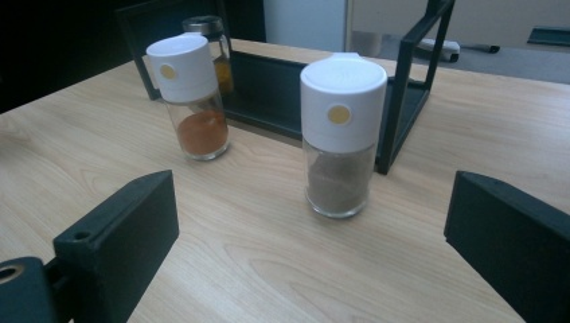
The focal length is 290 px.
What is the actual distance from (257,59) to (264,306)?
48.5cm

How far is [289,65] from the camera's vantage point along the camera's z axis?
1.796ft

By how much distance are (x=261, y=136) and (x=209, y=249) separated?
6.91 inches

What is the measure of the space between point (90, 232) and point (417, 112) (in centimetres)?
39.8

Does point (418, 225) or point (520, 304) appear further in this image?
point (418, 225)

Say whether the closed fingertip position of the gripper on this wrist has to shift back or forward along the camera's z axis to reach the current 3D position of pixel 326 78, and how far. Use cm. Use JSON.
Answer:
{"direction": "forward", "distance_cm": 8.5}

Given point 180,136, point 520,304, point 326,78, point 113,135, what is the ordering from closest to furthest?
point 520,304 → point 326,78 → point 180,136 → point 113,135

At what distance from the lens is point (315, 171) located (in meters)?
0.237

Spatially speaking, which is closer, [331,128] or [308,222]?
[331,128]

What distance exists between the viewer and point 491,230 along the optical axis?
78mm

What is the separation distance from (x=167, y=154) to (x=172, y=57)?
0.147 meters

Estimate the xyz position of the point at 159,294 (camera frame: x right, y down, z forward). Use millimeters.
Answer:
(-98, 104, 228)

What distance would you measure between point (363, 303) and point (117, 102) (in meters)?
0.496

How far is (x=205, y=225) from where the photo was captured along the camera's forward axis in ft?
0.906

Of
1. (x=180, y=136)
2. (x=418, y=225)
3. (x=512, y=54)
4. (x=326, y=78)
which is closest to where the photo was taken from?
(x=326, y=78)

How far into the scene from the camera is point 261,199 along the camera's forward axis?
29.5 cm

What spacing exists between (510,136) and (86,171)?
20.19 inches

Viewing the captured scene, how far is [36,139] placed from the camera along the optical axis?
426mm

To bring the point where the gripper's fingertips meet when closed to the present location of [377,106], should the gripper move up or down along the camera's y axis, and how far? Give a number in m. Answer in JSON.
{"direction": "up", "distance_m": 0.043}

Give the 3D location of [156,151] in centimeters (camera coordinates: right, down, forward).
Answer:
(-16.7, -1.3, 38.0)

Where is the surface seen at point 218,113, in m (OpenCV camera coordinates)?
(-0.074, -0.054, 0.328)

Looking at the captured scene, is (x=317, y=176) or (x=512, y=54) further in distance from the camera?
(x=512, y=54)

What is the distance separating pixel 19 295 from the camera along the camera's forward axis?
0.048 metres

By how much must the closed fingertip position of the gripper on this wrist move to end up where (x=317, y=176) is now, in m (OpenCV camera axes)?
(0.018, 0.006, 0.125)

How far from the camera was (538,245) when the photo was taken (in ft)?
0.216

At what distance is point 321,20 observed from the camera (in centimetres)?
177.2

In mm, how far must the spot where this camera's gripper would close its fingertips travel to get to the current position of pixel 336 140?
100
